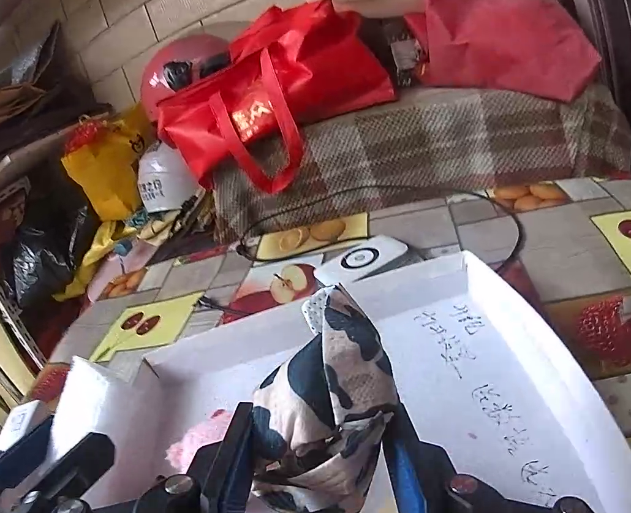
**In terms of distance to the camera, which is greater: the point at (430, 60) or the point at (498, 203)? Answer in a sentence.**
The point at (430, 60) is the more distant one.

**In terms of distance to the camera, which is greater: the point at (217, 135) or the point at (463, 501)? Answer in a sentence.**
The point at (217, 135) is the more distant one.

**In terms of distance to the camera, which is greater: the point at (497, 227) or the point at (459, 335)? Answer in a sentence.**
The point at (497, 227) is the more distant one.

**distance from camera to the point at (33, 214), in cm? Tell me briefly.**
Close to 90.3 cm.

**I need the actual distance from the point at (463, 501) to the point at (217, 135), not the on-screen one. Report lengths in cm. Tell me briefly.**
Looks like 61.4 cm.

